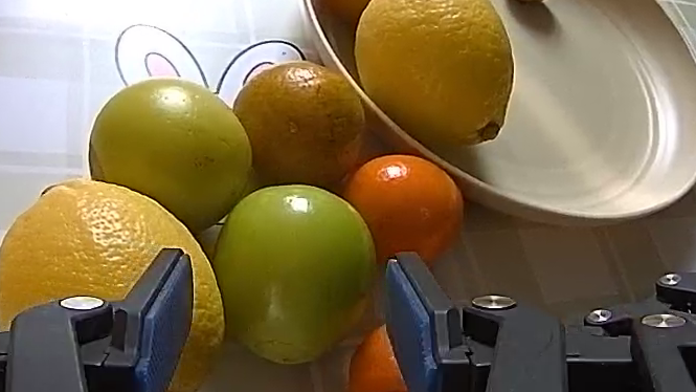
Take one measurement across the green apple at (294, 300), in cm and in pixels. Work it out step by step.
True size: about 4.7 cm
Edge pixels: (294, 186), (294, 363)
Size in the image = 363 - 186 = 177 px
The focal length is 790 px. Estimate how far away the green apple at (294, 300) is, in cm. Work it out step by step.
Distance = focal length * true size / size in the image = 790 * 4.7 / 177 = 21.0 cm
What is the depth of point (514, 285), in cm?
25.3
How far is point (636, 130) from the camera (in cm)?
31.4
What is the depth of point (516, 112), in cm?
30.6
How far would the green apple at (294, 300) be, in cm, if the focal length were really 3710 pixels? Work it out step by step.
Distance = focal length * true size / size in the image = 3710 * 4.7 / 177 = 98.5 cm
